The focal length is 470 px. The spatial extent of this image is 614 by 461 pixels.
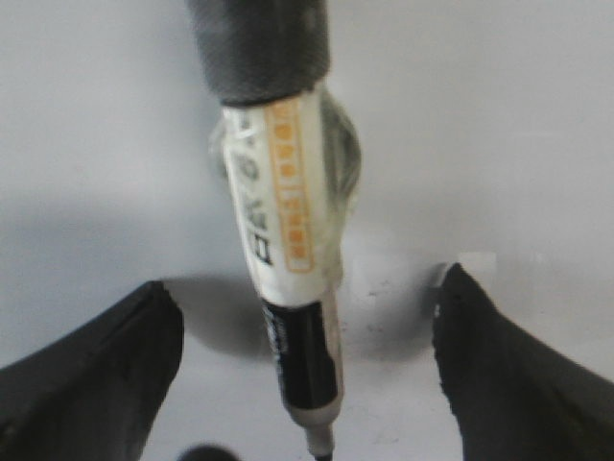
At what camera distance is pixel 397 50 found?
3.77 inches

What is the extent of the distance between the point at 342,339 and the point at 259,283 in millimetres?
57

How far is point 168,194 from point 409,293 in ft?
0.23

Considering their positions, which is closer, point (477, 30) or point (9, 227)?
point (477, 30)

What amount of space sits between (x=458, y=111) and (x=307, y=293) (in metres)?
0.05

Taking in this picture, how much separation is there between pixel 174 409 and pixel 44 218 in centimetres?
7.5

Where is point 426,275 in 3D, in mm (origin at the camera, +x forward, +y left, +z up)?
(127, -32, -18)

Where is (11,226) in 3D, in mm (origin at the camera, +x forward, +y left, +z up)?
(116, 73, -4)

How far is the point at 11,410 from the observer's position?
0.06 meters

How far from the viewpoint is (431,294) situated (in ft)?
0.43

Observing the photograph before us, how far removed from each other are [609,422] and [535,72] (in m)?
0.07

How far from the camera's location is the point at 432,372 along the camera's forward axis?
0.480 feet

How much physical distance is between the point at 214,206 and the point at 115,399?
1.84 inches

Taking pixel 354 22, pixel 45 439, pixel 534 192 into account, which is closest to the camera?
pixel 45 439

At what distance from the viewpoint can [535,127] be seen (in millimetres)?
105

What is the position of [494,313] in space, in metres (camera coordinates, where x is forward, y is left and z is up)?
(0.095, -0.037, -0.021)

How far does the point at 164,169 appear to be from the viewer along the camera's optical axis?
109 millimetres

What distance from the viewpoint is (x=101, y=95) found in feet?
0.33

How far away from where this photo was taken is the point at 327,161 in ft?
0.27

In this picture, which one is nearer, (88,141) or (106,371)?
(106,371)

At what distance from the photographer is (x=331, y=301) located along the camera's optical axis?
0.311 ft

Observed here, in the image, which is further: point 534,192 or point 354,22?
point 534,192

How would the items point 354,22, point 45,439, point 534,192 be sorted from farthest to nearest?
1. point 534,192
2. point 354,22
3. point 45,439
